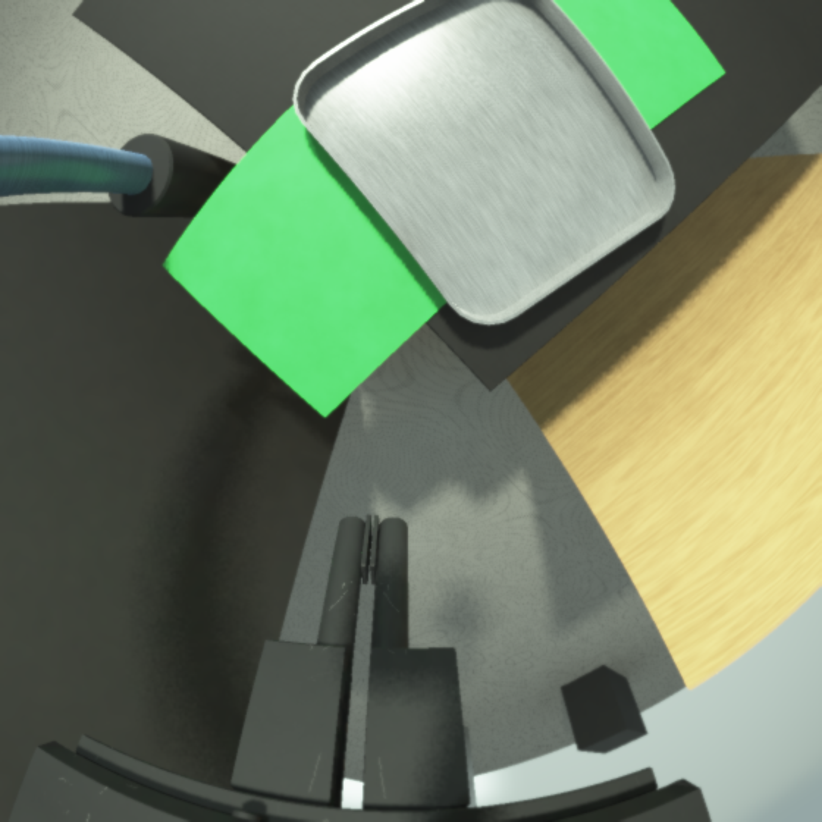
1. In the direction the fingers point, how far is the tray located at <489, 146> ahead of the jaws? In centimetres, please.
26.8 cm along the approach axis.
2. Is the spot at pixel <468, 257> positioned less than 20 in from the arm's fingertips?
yes
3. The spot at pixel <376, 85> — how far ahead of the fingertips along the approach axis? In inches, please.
Close to 10.6 in.
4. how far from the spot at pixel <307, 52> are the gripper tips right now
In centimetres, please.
That's about 41.1 cm.
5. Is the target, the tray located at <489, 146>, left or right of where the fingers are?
I'm going with right.
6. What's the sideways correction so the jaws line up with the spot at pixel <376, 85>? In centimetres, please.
1.5 cm to the left.
